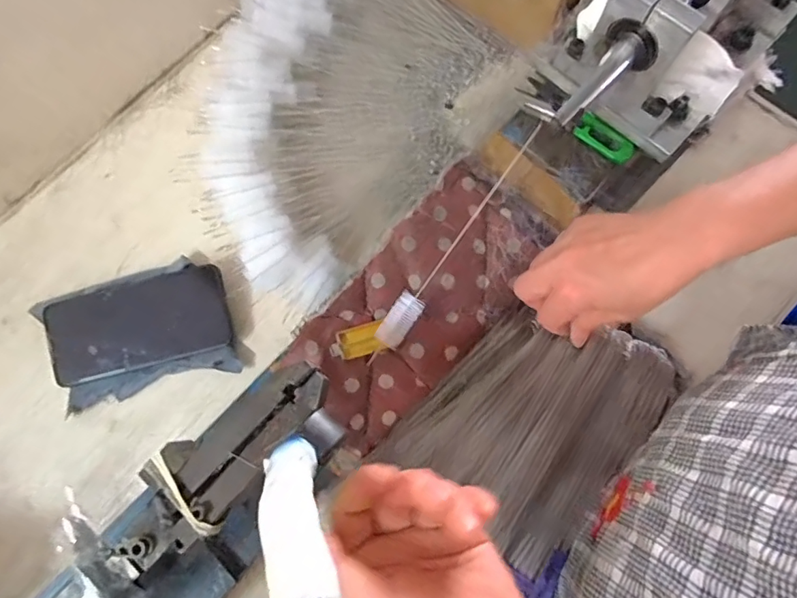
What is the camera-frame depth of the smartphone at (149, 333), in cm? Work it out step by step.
Opposite edges: (48, 346), (226, 300)
Physical size parallel to the image plane ≈ 16.5 cm
Size in the image = sqrt((226 - 48)^2 + (346 - 300)^2) = 184 px
Focal length ≈ 510 px
Depth = focal length * physical size / size in the image = 510 * 16.5 / 184 = 45.7 cm
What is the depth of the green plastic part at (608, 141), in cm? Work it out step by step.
Opposite edges: (578, 121), (630, 159)
Physical size parallel to the image plane ≈ 5.7 cm
Size in the image = sqrt((630 - 578)^2 + (159 - 121)^2) = 64 px
Depth = focal length * physical size / size in the image = 510 * 5.7 / 64 = 45.4 cm
